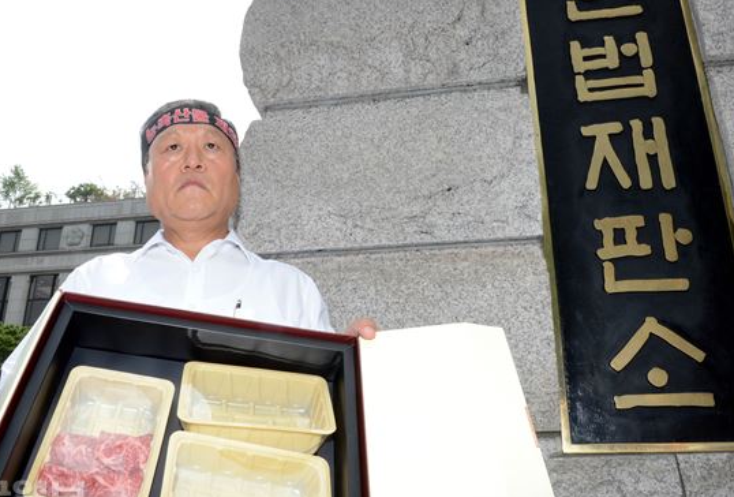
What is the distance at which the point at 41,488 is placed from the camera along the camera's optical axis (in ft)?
3.74

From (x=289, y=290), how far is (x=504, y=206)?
4.22 feet

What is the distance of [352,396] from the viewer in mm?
1375

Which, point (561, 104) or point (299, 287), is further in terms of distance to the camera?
point (561, 104)

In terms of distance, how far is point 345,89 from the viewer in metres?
3.37

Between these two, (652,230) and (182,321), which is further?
(652,230)

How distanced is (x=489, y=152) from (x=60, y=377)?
97.2 inches

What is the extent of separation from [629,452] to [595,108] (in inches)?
70.5

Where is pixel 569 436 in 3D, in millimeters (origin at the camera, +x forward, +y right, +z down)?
(2634, 951, 883)

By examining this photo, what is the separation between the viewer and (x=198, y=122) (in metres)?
2.76

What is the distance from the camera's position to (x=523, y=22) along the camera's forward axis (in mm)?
3363

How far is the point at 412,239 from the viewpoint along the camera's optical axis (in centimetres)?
303

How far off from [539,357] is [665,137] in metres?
1.36

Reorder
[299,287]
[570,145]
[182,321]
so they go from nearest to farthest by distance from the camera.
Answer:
1. [182,321]
2. [299,287]
3. [570,145]

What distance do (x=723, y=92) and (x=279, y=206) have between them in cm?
256

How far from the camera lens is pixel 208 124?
2777 millimetres

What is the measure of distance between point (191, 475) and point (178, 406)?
0.69 feet

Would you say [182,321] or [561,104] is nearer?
[182,321]

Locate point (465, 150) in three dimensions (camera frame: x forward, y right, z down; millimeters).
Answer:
(3177, 562, -557)

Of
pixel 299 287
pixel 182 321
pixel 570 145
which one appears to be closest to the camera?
pixel 182 321

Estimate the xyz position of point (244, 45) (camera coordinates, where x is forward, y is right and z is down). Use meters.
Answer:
(3.52, -0.79, -1.30)

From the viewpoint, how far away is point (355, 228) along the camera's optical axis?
308 centimetres

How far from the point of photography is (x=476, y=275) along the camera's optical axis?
9.67 ft
